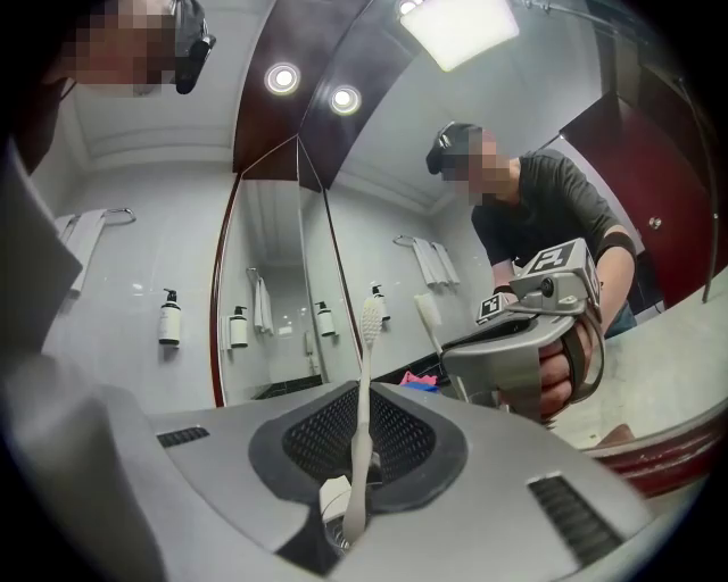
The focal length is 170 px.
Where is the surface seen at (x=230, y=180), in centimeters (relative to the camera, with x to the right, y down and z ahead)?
(-68.0, -57.7, 63.4)

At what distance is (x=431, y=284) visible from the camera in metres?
1.129

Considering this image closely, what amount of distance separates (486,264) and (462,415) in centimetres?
153.9

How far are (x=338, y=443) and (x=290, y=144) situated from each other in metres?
1.032

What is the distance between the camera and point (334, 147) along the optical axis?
28.25 inches

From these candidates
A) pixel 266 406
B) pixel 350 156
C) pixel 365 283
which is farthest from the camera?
pixel 350 156

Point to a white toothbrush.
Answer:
[365, 374]

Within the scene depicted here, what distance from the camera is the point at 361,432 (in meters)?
0.091

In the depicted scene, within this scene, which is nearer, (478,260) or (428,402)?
(428,402)

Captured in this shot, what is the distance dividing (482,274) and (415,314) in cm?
81.6

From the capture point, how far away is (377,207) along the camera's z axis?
118.3cm

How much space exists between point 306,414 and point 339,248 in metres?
0.822

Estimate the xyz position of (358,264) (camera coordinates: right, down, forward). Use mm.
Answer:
(-33, -152, 851)

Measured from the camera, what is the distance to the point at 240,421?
0.046m

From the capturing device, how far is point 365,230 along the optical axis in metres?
0.996

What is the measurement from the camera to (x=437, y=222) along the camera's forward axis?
5.161 ft

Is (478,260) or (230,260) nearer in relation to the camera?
(230,260)

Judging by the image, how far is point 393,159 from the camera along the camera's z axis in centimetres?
104.7
